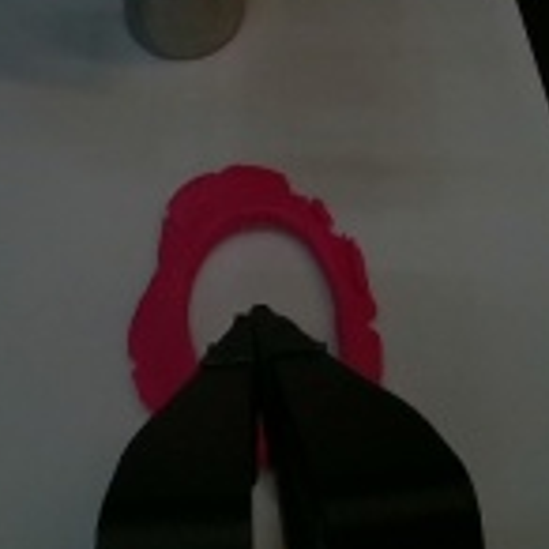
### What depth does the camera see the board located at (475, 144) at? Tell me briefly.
From the lens, the board located at (475, 144) is about 235 millimetres away.

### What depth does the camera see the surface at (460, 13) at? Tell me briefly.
From the lens, the surface at (460, 13) is about 267 millimetres away.

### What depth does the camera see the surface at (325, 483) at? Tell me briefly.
From the lens, the surface at (325, 483) is about 79 millimetres away.

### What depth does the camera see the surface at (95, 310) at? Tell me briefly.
From the lens, the surface at (95, 310) is about 194 millimetres away.

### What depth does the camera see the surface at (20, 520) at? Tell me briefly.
From the lens, the surface at (20, 520) is about 165 millimetres away.

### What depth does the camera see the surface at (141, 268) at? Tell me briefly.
From the lens, the surface at (141, 268) is about 202 millimetres away.

